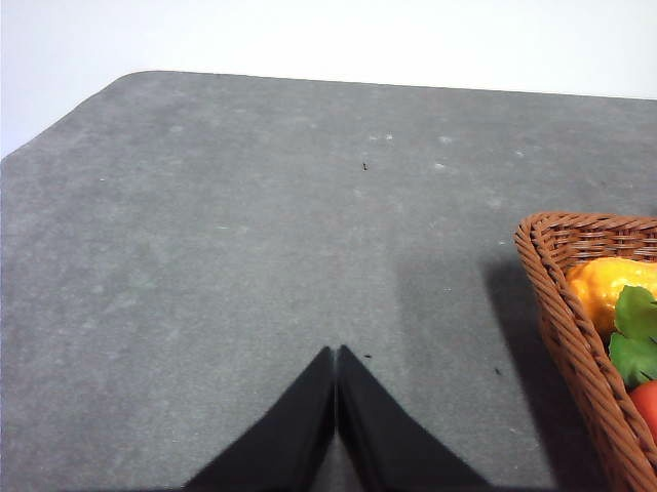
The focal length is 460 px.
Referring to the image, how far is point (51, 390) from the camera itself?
0.804 ft

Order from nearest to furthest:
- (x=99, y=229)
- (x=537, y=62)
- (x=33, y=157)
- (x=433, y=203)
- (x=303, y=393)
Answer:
1. (x=303, y=393)
2. (x=99, y=229)
3. (x=433, y=203)
4. (x=33, y=157)
5. (x=537, y=62)

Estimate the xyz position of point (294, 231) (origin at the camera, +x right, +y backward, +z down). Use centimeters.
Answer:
(-3.9, -37.9, -1.2)

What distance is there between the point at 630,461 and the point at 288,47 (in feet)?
2.17

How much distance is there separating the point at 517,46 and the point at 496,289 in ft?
1.63

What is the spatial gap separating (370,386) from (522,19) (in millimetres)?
702

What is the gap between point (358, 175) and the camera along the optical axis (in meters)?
0.47

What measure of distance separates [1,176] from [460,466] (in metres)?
0.49

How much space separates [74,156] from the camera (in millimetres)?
466

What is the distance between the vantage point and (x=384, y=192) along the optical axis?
1.444ft

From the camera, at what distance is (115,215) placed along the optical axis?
0.38 m

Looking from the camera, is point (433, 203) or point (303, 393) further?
point (433, 203)

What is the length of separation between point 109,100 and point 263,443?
644 millimetres

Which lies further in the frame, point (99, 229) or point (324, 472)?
point (99, 229)

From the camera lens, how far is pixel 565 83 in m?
0.72

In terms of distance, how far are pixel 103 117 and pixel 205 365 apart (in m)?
0.42

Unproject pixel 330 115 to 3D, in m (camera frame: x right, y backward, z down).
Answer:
(-0.015, -0.604, -0.169)

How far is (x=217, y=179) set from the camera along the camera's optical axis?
0.44m

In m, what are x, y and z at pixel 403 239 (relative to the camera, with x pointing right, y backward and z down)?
(0.051, -0.380, -0.005)

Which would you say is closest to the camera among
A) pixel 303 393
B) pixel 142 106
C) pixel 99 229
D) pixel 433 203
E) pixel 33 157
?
pixel 303 393

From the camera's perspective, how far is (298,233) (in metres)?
0.38

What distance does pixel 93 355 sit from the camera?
265mm

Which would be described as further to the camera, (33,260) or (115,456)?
(33,260)
